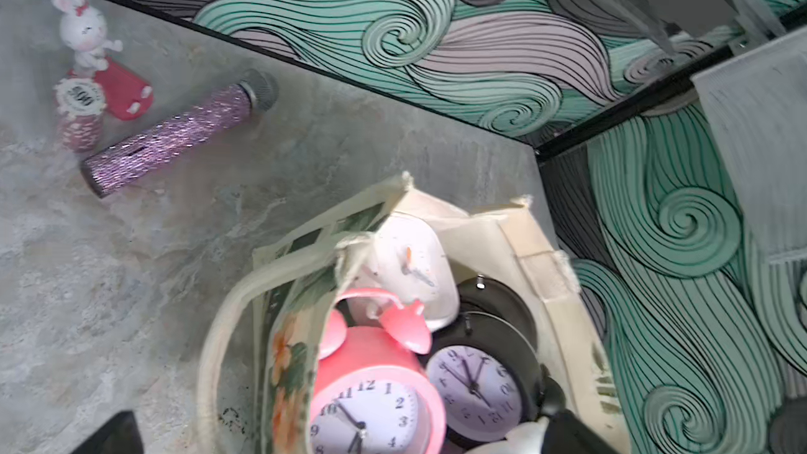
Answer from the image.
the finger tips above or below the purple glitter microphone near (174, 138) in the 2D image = below
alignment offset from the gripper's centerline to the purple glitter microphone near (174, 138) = 17.4 centimeters left, then 6.6 centimeters down
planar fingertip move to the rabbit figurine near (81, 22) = 23.2 centimeters left, then 4.3 centimeters up
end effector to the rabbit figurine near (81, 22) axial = 33.2 centimeters
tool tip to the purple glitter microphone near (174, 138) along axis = 34.6 centimeters
